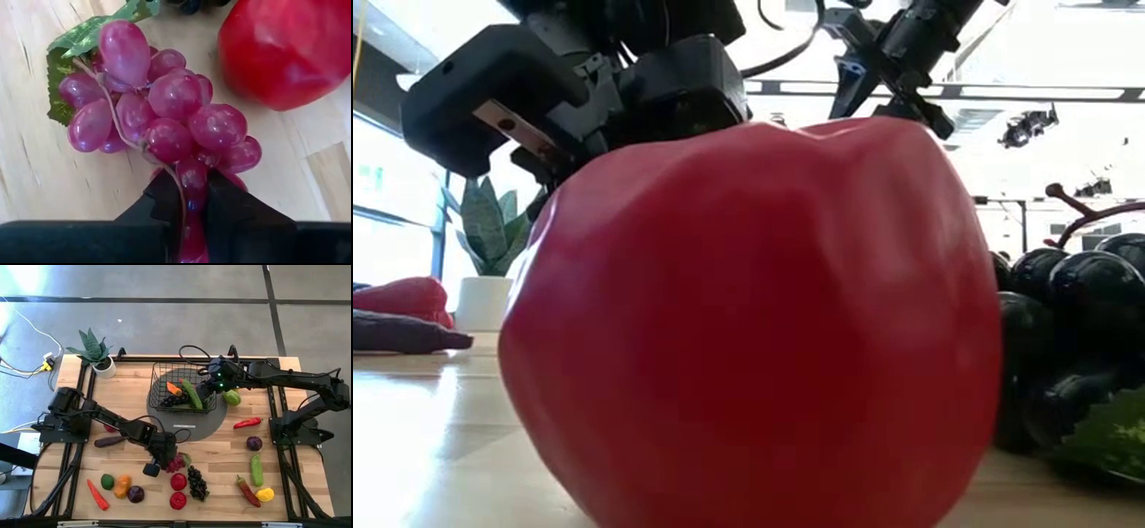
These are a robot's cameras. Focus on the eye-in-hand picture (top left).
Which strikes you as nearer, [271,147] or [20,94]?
[20,94]

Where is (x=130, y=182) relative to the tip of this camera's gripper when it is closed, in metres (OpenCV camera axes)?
(-0.031, 0.006, 0.012)

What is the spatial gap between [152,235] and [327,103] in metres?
0.158

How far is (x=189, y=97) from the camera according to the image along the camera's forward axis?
0.290 feet

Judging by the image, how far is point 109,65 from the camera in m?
0.094

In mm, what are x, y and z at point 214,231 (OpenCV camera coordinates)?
(12, 31, 74)

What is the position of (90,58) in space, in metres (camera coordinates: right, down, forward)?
(-0.038, -0.032, 0.104)

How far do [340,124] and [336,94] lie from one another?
20mm

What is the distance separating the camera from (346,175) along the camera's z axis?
147 mm

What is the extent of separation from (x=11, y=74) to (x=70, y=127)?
56 millimetres

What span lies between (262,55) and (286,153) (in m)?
0.066

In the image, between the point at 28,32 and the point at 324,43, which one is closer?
the point at 324,43

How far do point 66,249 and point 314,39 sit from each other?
10.8 centimetres

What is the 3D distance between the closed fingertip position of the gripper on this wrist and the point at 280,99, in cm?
5.4

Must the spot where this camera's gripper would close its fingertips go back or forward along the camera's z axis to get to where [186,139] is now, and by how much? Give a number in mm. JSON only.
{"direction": "back", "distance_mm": 19}

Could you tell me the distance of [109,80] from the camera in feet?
0.320

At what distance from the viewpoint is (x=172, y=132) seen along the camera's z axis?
0.088 m

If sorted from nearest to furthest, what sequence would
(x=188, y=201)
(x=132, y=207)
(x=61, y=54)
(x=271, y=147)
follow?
(x=132, y=207) < (x=188, y=201) < (x=61, y=54) < (x=271, y=147)

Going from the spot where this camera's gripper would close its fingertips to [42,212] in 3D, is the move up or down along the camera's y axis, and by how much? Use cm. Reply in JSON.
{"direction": "down", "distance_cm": 1.9}

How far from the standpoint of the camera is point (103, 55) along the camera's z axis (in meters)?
0.094

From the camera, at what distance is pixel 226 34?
11.1 centimetres

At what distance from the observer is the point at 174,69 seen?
96mm

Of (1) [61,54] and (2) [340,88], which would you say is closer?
(1) [61,54]

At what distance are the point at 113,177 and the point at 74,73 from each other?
0.053 meters

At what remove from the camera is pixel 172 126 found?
0.089m

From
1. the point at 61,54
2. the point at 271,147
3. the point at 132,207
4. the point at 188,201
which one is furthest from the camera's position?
the point at 271,147

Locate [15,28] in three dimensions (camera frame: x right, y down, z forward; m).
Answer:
(-0.085, -0.055, 0.123)
